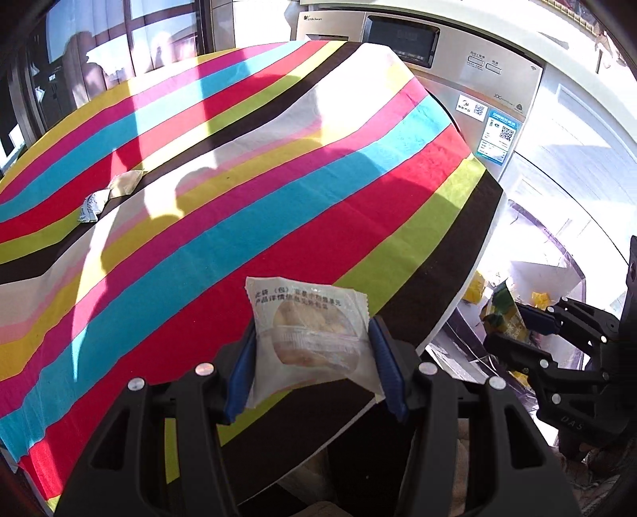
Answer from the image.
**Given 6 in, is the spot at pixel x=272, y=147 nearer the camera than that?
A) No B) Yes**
A

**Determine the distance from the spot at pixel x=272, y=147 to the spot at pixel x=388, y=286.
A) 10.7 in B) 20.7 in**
A

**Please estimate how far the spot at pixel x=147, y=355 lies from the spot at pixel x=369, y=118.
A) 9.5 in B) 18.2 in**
B

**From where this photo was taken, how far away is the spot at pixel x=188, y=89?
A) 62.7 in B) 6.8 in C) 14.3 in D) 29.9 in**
C

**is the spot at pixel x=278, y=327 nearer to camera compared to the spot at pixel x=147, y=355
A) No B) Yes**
B

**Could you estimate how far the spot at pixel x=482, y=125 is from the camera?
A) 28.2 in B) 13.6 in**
B

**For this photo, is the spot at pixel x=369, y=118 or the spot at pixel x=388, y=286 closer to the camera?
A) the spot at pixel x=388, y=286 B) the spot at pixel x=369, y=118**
A

